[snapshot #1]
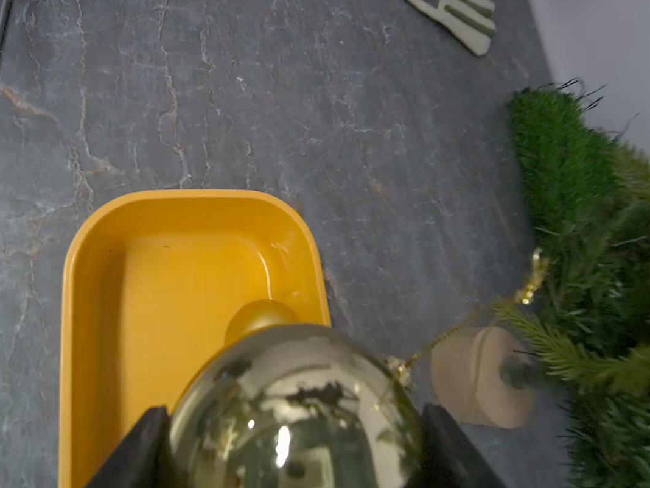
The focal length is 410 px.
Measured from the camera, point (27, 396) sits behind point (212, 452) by 18.2 cm.
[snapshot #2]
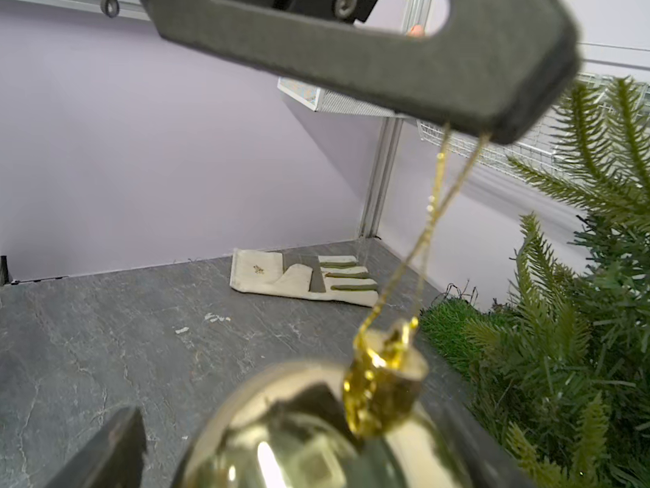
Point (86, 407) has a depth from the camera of 44.6 cm.
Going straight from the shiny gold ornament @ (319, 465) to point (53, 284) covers 67.6 cm.
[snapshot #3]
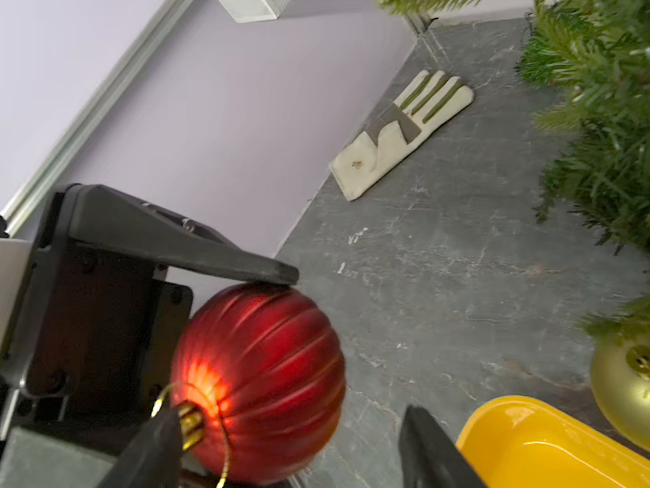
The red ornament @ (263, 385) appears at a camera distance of 11.1 cm.
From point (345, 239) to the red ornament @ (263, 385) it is 56.5 cm.
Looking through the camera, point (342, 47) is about 75.8 cm away.
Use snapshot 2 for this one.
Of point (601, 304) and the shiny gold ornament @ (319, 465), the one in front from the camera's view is the shiny gold ornament @ (319, 465).
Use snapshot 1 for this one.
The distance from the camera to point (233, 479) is 7.2 cm.
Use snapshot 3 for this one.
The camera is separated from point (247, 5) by 56.0 cm.
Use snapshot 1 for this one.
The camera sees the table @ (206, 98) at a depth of 36.6 cm.
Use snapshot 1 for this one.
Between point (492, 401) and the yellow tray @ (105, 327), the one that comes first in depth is the yellow tray @ (105, 327).
